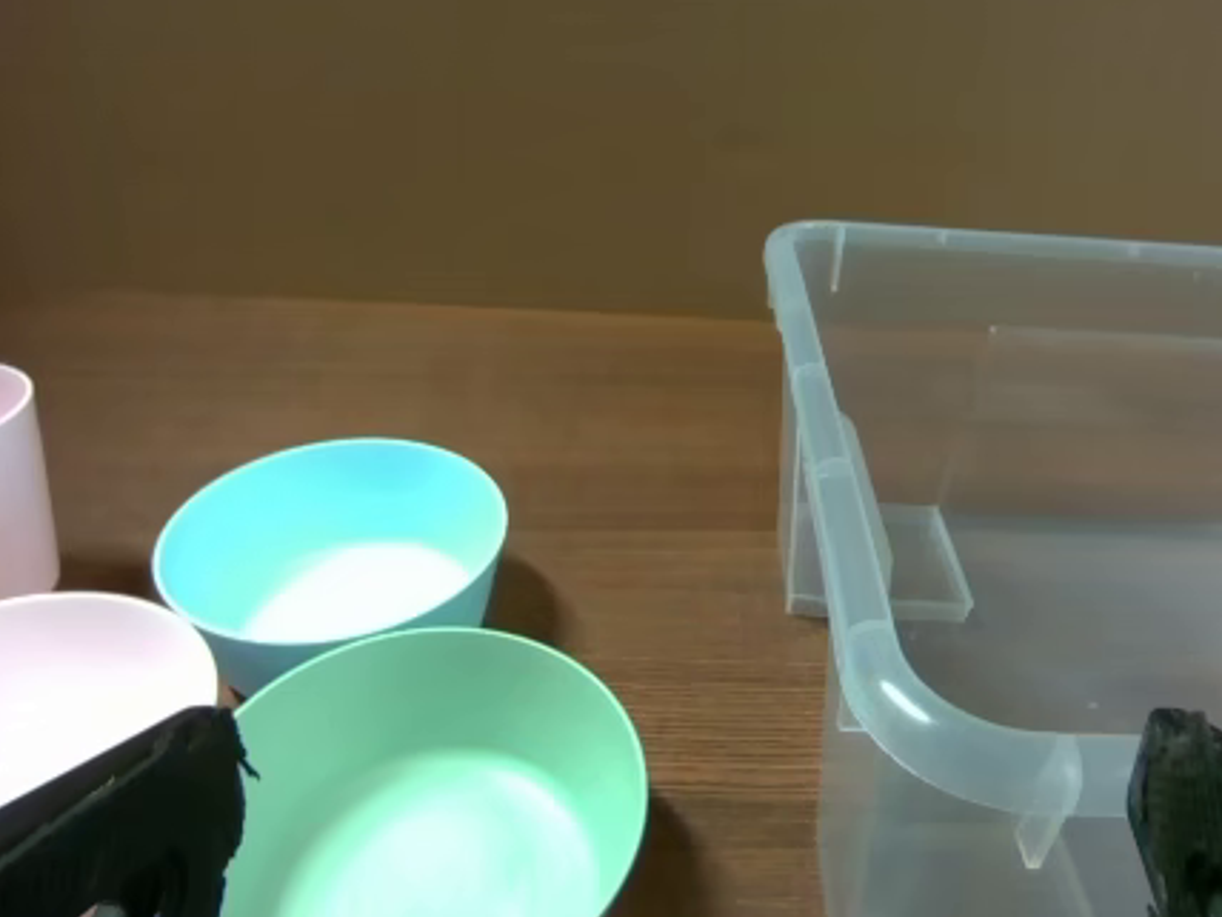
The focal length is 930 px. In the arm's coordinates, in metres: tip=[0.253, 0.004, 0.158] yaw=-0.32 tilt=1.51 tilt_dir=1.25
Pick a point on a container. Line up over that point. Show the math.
Container: pixel (1069, 552)
Spot straight below the gripper: below the picture
Error right in the picture ≈ 0.178 m
Error up in the picture ≈ 0.263 m
Picture right, in the arm's axes = (cos(yaw), sin(yaw)) = (cos(-0.32), sin(-0.32)) = (0.949, -0.315)
Picture up, in the arm's axes = (-sin(yaw), cos(yaw)) = (0.315, 0.949)
Move = error right * picture right + error up * picture up = 0.178 * (0.949, -0.315) + 0.263 * (0.315, 0.949) = (0.252, 0.194) m
New position = tip + move = (0.253, 0.004) + (0.252, 0.194) = (0.505, 0.198) m
Distance to move = sqrt(0.252^2 + 0.194^2) = 0.318 m
Lined up to begin with (within 0.02 m)? 0.318 >= 0.02, so no
